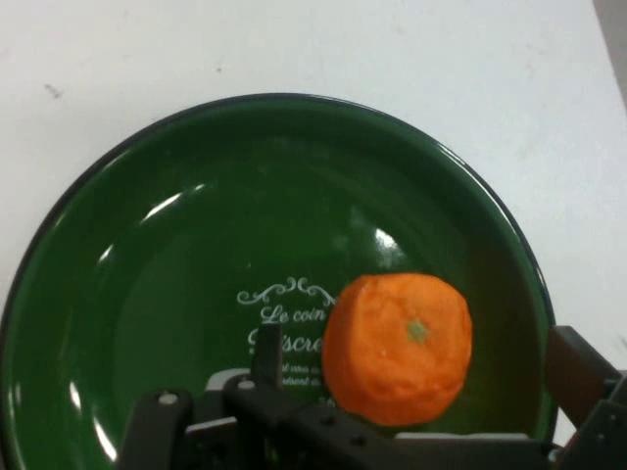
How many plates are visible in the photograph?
There is one plate visible.
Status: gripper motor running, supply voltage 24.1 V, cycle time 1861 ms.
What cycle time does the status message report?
1861 ms
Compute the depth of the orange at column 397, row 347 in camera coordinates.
Roughly 22 cm
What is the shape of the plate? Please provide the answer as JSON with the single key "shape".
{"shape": "round"}
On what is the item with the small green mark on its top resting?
On the plate
